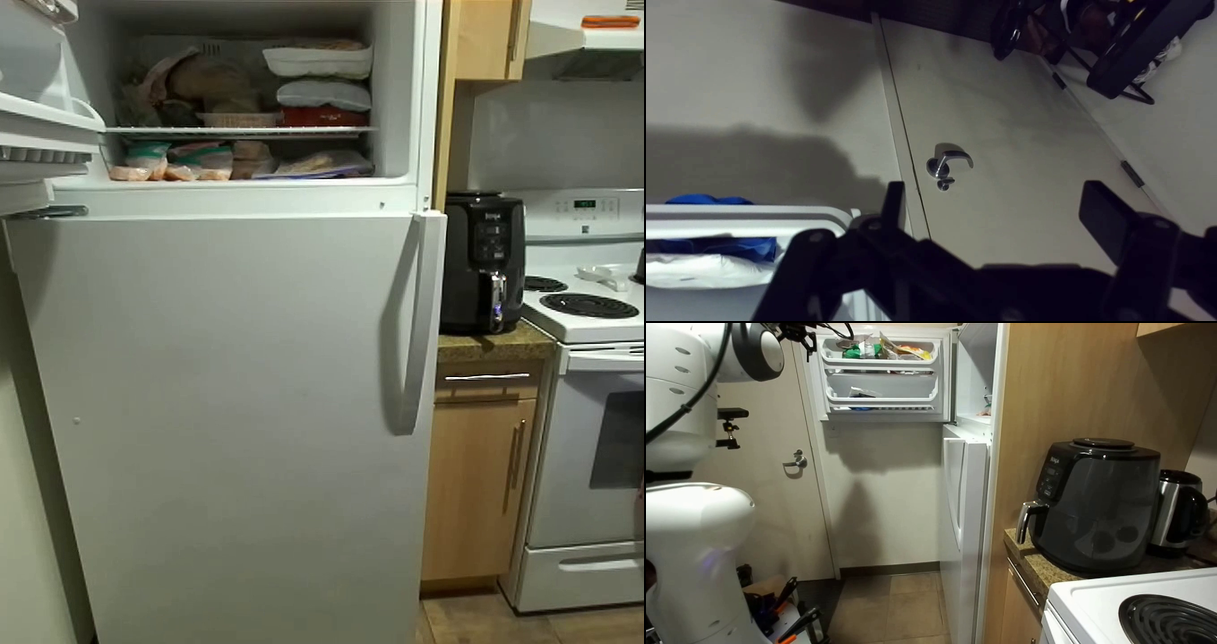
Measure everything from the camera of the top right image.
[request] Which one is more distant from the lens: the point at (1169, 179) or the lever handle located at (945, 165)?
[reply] the point at (1169, 179)
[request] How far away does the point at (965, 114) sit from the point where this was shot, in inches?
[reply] 47.9in
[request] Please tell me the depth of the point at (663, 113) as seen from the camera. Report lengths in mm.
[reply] 765mm
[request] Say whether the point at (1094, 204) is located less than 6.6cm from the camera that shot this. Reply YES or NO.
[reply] NO
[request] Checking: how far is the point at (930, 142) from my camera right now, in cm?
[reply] 103.6cm
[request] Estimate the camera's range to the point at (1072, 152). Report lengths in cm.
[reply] 130.0cm
